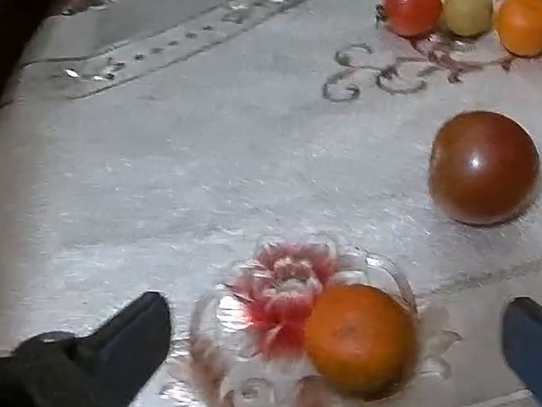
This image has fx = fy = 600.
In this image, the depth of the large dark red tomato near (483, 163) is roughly 20.1 centimetres.
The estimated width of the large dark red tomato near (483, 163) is 4.0 centimetres.
